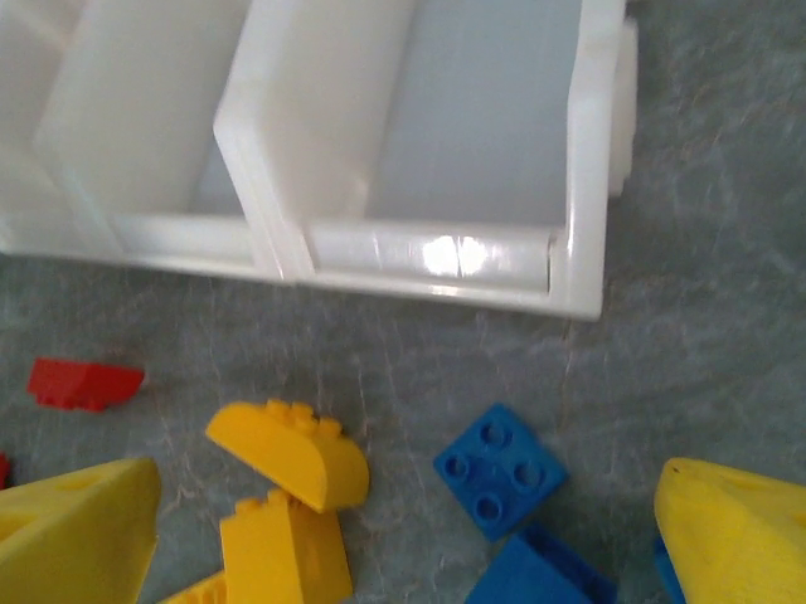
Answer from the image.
Query: To bring the yellow brick near (283, 548) to the blue lego near (496, 468), should the robot move it toward the left or the right side of the image?
Result: right
Query: Compared with 6.1 cm, is the blue lego near (496, 468) wider? (Y/N)
Result: N
Query: is the yellow lego near (297, 449) down or up from the yellow brick near (283, 548) in the frame
Result: up
Query: Is the gripper opening of 4.6 cm wide enough to fit around the yellow lego near (297, 449)? (Y/N)
Result: Y
Query: Horizontally in the image, is the blue lego near (496, 468) on the left or the right of the yellow lego near (297, 449)?
Result: right
